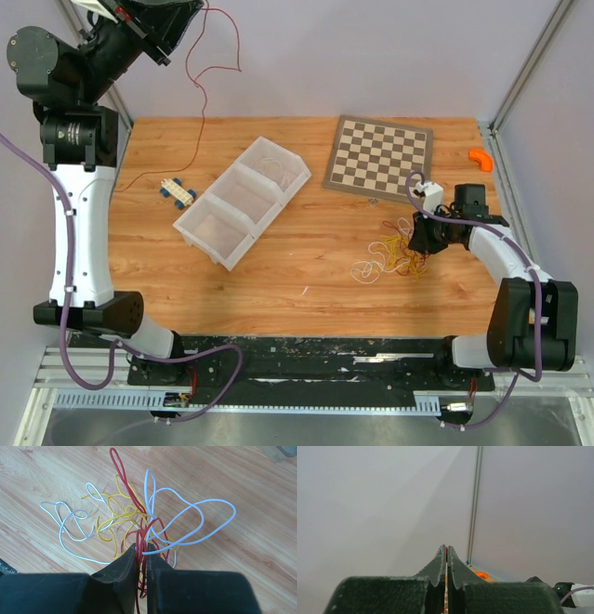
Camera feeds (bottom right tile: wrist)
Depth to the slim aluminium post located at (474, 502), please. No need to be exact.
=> ~98 centimeters
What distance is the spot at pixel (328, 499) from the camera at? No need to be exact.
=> ~41 centimeters
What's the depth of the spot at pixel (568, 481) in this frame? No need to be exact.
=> ~66 centimeters
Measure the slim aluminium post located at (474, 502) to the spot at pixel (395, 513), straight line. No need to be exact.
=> ~56 centimeters
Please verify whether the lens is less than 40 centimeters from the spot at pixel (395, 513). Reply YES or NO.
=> NO
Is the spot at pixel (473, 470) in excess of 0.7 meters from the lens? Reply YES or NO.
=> YES
